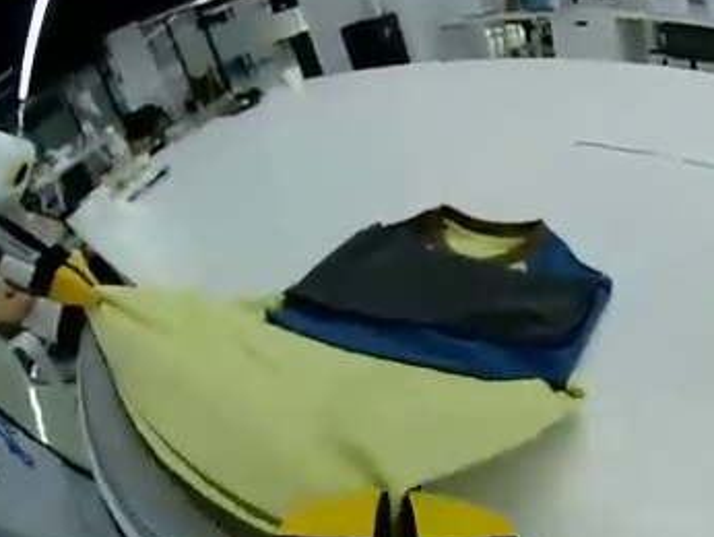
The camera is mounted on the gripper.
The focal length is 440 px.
**the spot at (176,178) further than 1.8 meters from cam
(Y/N)**
N

**Please report the distance between the lens and the spot at (613,368). Tell me briefly.**
It's about 0.293 meters away.

**Give me the range from the camera to the spot at (44,188). Tell me briefly.**
The depth is 4.354 meters.

**Estimate the real-world distance between the spot at (622,457) and the spot at (176,178). Tell me briefly.**
Approximately 1.246 meters.

**Estimate how far from the lens the spot at (622,457) is. Tell me briefly.**
Looks like 0.235 meters.

**Of the two, the spot at (87,141) and the spot at (246,184), which is closest to the camera? Tell me briefly.**
Pretty sure it's the spot at (246,184).

